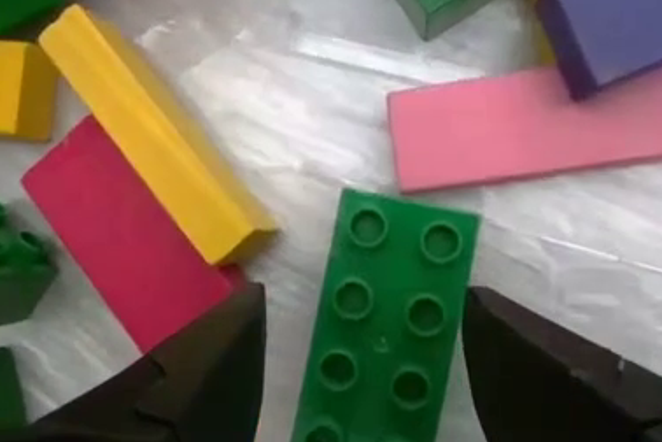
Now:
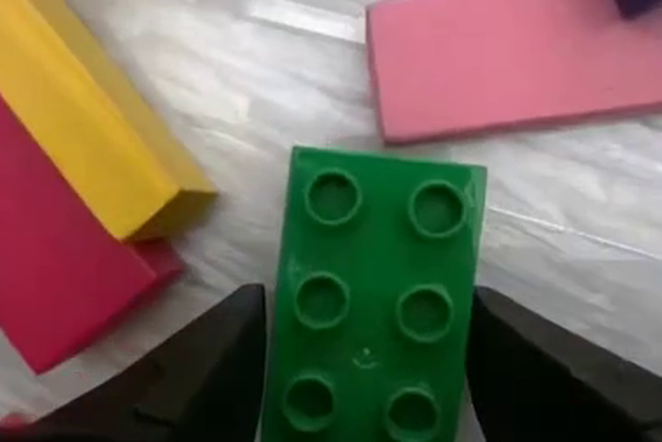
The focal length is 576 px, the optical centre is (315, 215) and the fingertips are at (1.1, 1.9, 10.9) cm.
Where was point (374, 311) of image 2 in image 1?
[390, 310]
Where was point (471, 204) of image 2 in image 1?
[466, 240]
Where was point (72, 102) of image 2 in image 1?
[178, 167]
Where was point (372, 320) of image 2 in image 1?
[388, 316]
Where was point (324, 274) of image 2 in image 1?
[357, 280]
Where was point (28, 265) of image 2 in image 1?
[145, 282]
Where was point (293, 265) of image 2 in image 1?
[335, 272]
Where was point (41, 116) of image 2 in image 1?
[156, 177]
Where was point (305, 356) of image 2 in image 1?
[337, 337]
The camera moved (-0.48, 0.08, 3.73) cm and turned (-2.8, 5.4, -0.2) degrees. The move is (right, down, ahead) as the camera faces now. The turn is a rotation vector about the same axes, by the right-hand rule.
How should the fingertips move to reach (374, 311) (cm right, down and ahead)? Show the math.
In image 1: (390, 310)
Lens distortion: small
With the camera's turn undone = (390, 310) rotated by (2.8, -5.4, 0.2) degrees = (335, 281)
Shift in x = 335 − 374 = -39 px
Pixels from centre = 335 − 315 = 20 px
Depth = (focal length × move right − pixels from centre × move ahead) / shift = (576 × (-0.48) − 20 × 3.73) / (-39) = (-276.48 − 74.6) / (-39) = -351.08 / (-39) = 9.0 cm
Right of the camera = (x − centre x) × depth / focal length = (374 − 315) × 9.0 / 576 = 0.9 cm
Down from the camera = (y − centre y) × depth / focal length = (311 − 215) × 9.0 / 576 = 1.5 cm
Offset = (right, down, depth) − fingertips = (0.9, 1.5, 9.0) − (1.1, 1.9, 10.9) = (-0.2, -0.4, -1.9) cm
Between the fingers? maybe
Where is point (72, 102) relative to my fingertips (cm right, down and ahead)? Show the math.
In image 1: (178, 167)
Lens distortion: small
With the camera's turn undone = (178, 167) rotated by (2.8, -5.4, 0.2) degrees = (118, 136)
Shift in x = 118 − 72 = 46 px
Pixels from centre = 118 − 315 = -197 px
Depth = (focal length × move right − pixels from centre × move ahead) / shift = (576 × (-0.48) − (-197) × 3.73) / 46 = (-276.48 − (-734.81)) / 46 = 458.33 / 46 = 10.0 cm
Right of the camera = (x − centre x) × depth / focal length = (72 − 315) × 10.0 / 576 = -4.2 cm
Down from the camera = (y − centre y) × depth / focal length = (102 − 215) × 10.0 / 576 = -2.0 cm
Offset = (right, down, depth) − fingertips = (-4.2, -2.0, 10.0) − (1.1, 1.9, 10.9) = (-5.3, -3.9, -0.9) cm
Between the fingers? no
